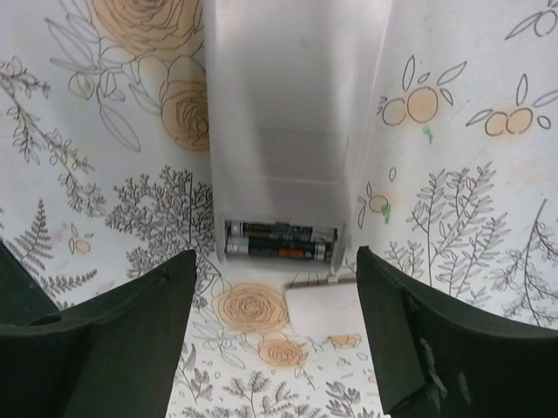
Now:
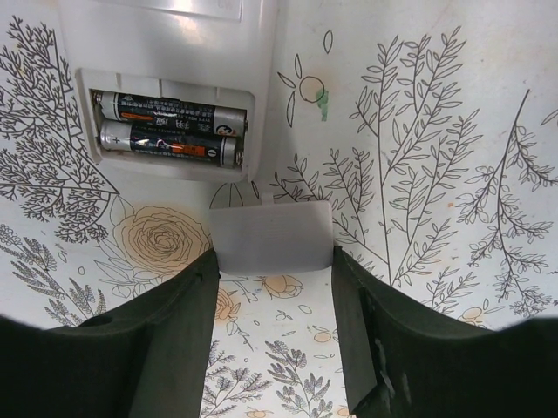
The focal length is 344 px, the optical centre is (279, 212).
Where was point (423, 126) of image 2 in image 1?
[463, 225]
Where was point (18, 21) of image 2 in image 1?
[168, 168]
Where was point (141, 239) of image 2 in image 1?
[233, 306]
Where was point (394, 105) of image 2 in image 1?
[441, 212]
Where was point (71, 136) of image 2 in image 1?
[191, 237]
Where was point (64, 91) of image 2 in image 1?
[191, 209]
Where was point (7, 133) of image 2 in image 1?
[143, 236]
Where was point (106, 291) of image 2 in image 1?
[198, 345]
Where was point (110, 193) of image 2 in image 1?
[214, 275]
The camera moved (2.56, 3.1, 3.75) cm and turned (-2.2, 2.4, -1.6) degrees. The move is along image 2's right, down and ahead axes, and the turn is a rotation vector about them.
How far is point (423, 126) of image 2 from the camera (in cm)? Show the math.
Match in image 1: (463, 225)
Lens distortion: small
Corrected for the turn = (463, 225) rotated by (2.2, -2.4, 1.6) degrees = (444, 216)
Shift in y = 216 - 126 = 90 px
Pixels from centre = 216 - 212 = 4 px
Depth = (focal length · move down - pixels from centre · move ahead) / shift = (344 · 3.1 - 4 · 3.75) / 90 = (1066.4 - 15) / 90 = 1051.4 / 90 = 11.7 cm
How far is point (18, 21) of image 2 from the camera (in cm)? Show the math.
Match in image 1: (168, 168)
Lens distortion: small
Corrected for the turn = (168, 168) rotated by (2.2, -2.4, 1.6) degrees = (153, 150)
Shift in x = 153 - 18 = 135 px
Pixels from centre = 153 - 279 = -126 px
Depth = (focal length · move right - pixels from centre · move ahead) / shift = (344 · 2.56 - (-126) · 3.75) / 135 = (880.64 - (-472.5)) / 135 = 1353.14 / 135 = 10.0 cm
